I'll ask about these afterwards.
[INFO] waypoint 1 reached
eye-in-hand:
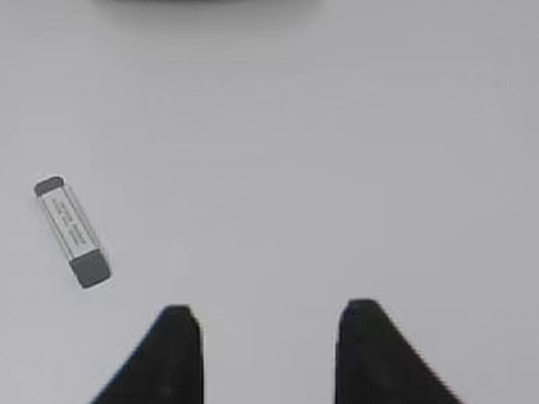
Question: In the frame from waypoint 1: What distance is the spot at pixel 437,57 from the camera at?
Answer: 18.6 inches.

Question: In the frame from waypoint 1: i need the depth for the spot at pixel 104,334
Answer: 14.7 inches.

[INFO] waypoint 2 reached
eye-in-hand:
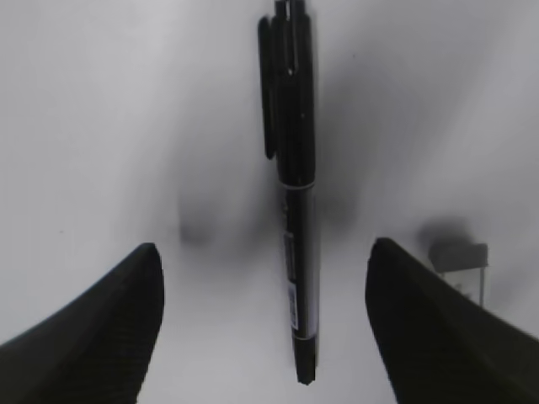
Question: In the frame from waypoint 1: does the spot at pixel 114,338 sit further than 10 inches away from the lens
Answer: Yes.

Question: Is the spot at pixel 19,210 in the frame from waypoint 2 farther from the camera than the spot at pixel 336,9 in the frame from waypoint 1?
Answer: No.

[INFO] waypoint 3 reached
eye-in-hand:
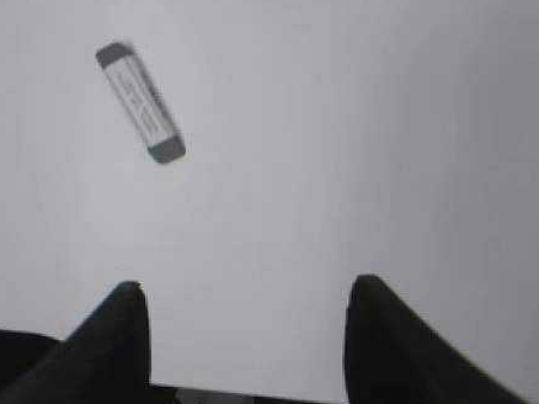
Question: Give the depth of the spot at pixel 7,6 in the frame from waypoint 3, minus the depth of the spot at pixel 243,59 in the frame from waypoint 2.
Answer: 7.4 inches.

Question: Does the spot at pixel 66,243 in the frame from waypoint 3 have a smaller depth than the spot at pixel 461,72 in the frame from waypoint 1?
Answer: Yes.

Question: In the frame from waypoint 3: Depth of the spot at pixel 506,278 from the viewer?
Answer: 12.3 inches.

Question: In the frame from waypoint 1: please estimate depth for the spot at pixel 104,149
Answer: 17.3 inches.

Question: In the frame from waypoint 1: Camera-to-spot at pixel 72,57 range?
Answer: 19.0 inches.

